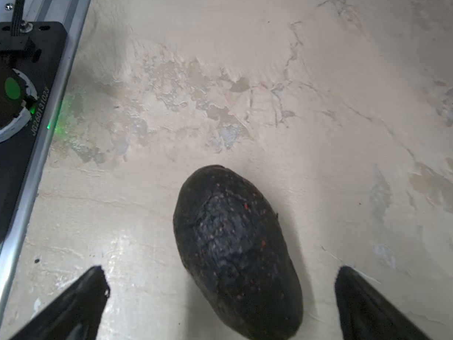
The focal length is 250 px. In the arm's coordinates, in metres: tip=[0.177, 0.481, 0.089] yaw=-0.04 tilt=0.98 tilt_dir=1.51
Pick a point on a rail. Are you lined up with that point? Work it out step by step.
Rail: pixel (35, 173)
Where the gripper would land if it went straight down: (216, 286)
Error right in the picture ≈ -0.137 m
Error up in the picture ≈ 0.073 m
Picture right, in the arm's axes = (cos(yaw), sin(yaw)) = (cos(-0.04), sin(-0.04)) = (0.999, -0.040)
Picture up, in the arm's axes = (-sin(yaw), cos(yaw)) = (0.040, 0.999)
Move = error right * picture right + error up * picture up = -0.137 * (0.999, -0.040) + 0.073 * (0.040, 0.999) = (-0.134, 0.078) m
New position = tip + move = (0.177, 0.481) + (-0.134, 0.078) = (0.043, 0.559) m
Distance to move = sqrt((-0.134)^2 + 0.078^2) = 0.155 m
Lined up (within 0.02 m)? 0.155 >= 0.02, so no
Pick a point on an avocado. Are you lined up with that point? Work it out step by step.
Avocado: pixel (230, 231)
Where the gripper would land if it went straight down: (216, 286)
Error right in the picture ≈ 0.006 m
Error up in the picture ≈ 0.021 m
Picture right, in the arm's axes = (cos(yaw), sin(yaw)) = (cos(-0.04), sin(-0.04)) = (0.999, -0.040)
Picture up, in the arm's axes = (-sin(yaw), cos(yaw)) = (0.040, 0.999)
Move = error right * picture right + error up * picture up = 0.006 * (0.999, -0.040) + 0.021 * (0.040, 0.999) = (0.007, 0.021) m
New position = tip + move = (0.177, 0.481) + (0.007, 0.021) = (0.184, 0.502) m
Distance to move = sqrt(0.007^2 + 0.021^2) = 0.022 m
Lined up (within 0.02 m)? 0.022 >= 0.02, so no
